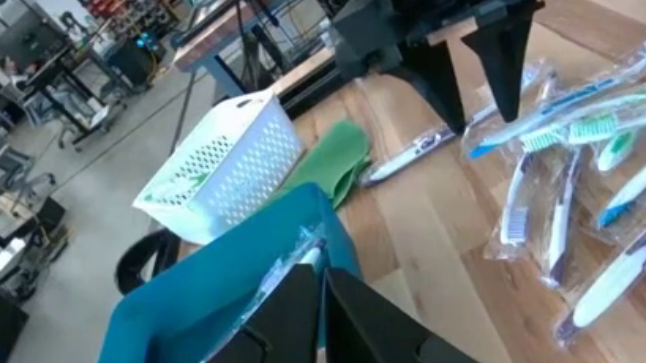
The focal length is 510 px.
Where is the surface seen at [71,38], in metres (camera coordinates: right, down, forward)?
(-2.791, -1.590, 5.504)

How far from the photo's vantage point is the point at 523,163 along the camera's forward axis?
40.8 centimetres

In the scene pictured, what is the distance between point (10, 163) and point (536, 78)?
5941 millimetres

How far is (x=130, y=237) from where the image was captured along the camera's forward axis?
3445mm

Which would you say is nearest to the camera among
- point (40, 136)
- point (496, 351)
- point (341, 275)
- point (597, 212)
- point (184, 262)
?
point (341, 275)

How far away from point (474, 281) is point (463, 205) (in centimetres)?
7.8

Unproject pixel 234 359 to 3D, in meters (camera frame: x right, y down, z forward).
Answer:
(-0.011, 0.023, 0.064)

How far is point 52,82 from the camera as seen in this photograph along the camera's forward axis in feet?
18.68

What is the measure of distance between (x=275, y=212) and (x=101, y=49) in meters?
5.98

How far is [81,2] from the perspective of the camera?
5443 millimetres

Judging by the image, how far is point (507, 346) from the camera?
315 millimetres

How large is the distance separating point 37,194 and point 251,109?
16.970ft

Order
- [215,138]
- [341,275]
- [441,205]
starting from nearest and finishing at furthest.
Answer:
[341,275] → [441,205] → [215,138]

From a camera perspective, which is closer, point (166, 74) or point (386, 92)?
point (386, 92)

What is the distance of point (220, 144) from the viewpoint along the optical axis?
2.369 ft

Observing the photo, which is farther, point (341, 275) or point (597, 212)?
point (597, 212)

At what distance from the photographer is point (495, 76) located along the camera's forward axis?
0.36m

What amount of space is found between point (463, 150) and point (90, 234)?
13.470 ft

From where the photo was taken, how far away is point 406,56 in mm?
400

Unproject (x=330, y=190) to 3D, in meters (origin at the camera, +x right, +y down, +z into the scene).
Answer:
(0.007, 0.010, 0.541)

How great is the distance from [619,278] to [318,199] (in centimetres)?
23.5

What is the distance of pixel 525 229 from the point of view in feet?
1.20

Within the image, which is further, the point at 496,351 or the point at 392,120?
the point at 392,120
